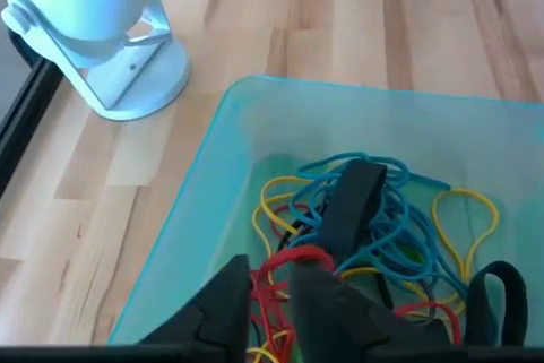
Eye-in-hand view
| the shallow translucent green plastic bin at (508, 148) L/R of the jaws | right |
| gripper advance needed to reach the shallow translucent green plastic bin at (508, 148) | 11 cm |
